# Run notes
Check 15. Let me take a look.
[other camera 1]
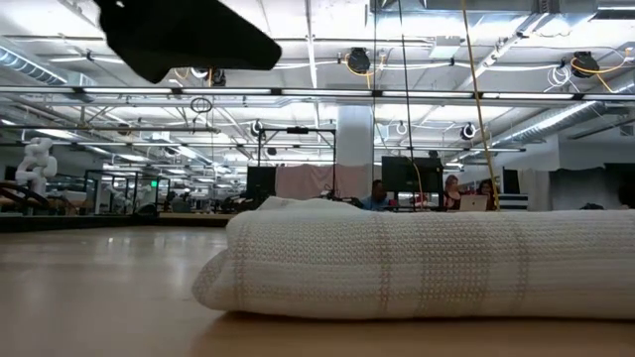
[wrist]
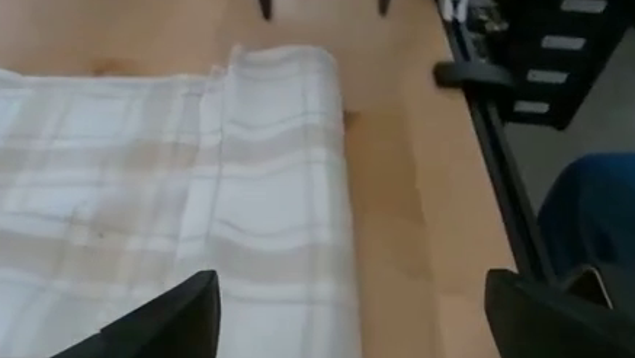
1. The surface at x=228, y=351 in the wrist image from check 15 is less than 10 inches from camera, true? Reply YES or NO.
YES
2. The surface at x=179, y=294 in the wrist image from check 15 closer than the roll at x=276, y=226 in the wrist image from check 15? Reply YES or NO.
YES
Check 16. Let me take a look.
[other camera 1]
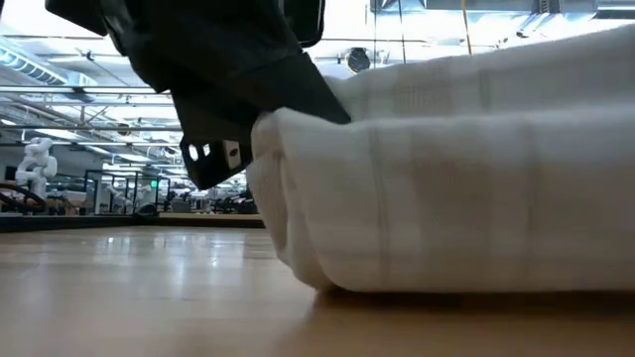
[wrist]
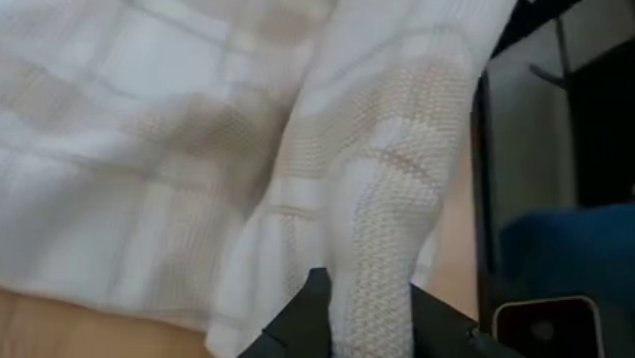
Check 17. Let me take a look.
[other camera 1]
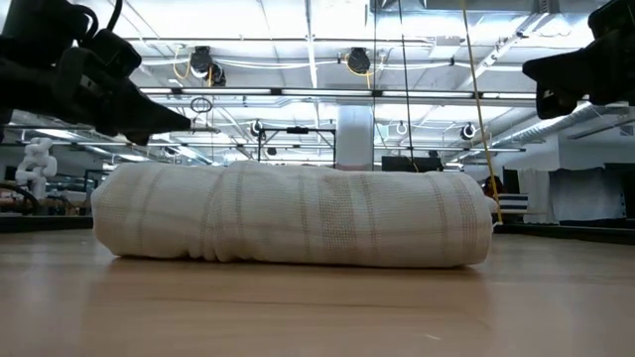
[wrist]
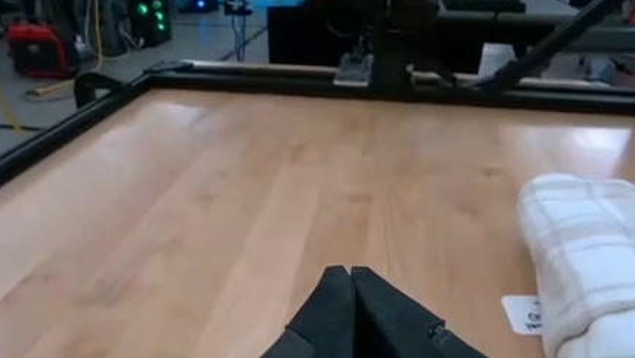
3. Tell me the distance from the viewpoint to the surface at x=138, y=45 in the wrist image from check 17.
around 187.0 inches
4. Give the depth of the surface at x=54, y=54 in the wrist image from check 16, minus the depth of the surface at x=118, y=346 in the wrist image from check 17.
-4.6 inches
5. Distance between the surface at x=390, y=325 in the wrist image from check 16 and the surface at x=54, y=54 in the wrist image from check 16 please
around 5.4 inches
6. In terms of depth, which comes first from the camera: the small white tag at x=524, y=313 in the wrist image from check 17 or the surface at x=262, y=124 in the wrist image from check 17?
the small white tag at x=524, y=313 in the wrist image from check 17
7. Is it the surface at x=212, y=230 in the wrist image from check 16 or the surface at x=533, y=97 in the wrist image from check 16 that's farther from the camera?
the surface at x=533, y=97 in the wrist image from check 16
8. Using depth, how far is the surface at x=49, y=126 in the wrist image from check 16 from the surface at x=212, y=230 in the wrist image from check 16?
around 2.3 inches
